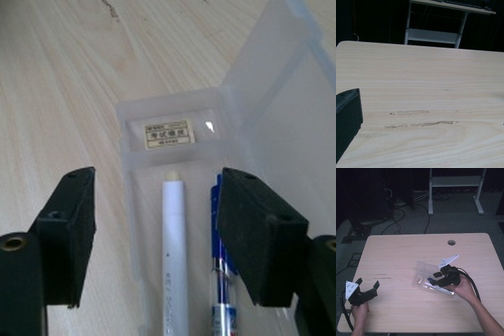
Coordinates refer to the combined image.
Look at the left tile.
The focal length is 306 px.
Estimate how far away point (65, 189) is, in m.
0.086
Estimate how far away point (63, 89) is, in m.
0.251
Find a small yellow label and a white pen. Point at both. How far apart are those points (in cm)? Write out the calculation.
Small yellow label: pixel (168, 132), depth ≈ 21.5 cm
White pen: pixel (174, 237), depth ≈ 16.5 cm
Difference across the image ≈ 6.3 cm
Depth difference = 21.5 - 16.5 = 5.0 cm
Distance = sqrt(difference across the image^2 + depth difference^2) = sqrt(6.3^2 + 5.0^2) = 8.0 cm
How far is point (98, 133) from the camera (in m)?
0.224
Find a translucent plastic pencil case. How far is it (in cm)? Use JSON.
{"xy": [195, 140], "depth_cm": 21.0}
